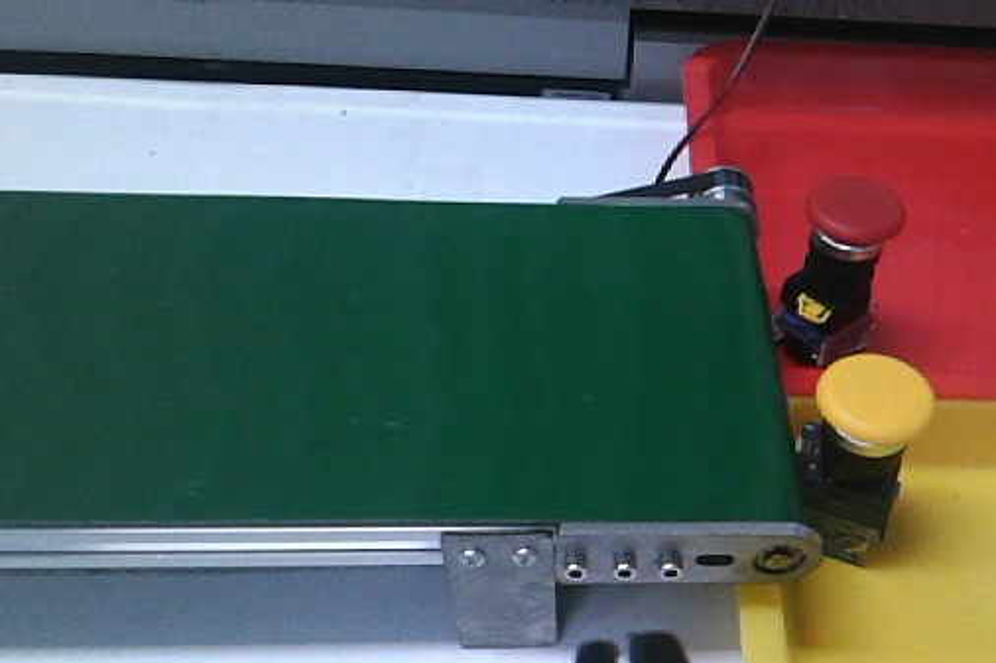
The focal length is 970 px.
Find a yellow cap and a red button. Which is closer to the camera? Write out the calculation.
Yellow cap: at (876, 402), depth ≈ 31.0 cm
Red button: at (855, 211), depth ≈ 37.1 cm
Comparison: 31.0 < 37.1
Closer: yellow cap
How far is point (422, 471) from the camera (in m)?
0.294
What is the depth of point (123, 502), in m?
0.281
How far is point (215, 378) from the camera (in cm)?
31.2
